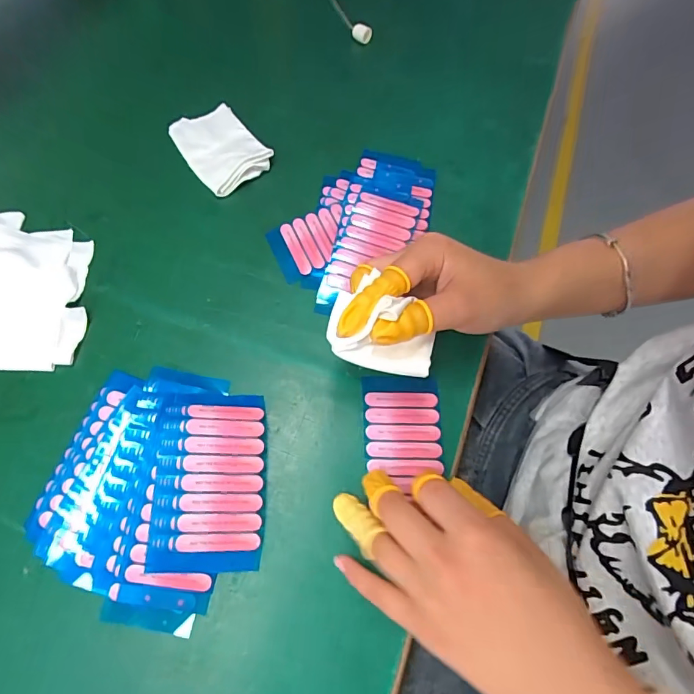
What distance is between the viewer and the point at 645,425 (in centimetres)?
27.1

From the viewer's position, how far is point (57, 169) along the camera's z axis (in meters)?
0.386

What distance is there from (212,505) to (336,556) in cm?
8.5

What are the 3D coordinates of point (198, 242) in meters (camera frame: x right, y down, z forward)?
(-0.129, -0.089, 0.359)

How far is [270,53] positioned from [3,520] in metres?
0.678

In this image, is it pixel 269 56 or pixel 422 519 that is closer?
pixel 422 519

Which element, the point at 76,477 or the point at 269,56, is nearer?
the point at 76,477

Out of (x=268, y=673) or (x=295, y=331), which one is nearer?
(x=268, y=673)

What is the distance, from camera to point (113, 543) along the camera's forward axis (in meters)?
0.259

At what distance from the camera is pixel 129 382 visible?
0.310 metres

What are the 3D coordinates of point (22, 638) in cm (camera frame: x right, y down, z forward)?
(-20.0, 17.8, 25.2)

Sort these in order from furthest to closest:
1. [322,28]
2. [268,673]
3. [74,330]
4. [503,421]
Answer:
[322,28]
[503,421]
[74,330]
[268,673]

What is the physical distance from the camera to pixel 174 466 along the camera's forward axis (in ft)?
0.891

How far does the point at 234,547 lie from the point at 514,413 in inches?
11.87

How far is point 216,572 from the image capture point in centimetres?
27.1

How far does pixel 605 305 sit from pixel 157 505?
1.078 ft

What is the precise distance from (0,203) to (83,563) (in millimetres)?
313

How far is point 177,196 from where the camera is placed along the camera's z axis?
1.225 feet

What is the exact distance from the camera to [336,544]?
0.940ft

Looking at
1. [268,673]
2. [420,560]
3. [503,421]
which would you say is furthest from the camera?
[503,421]

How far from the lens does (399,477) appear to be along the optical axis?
0.306 meters

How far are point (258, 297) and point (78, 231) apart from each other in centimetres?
17.2

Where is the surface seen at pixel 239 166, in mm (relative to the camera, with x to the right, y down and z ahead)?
(-98, -162, 380)
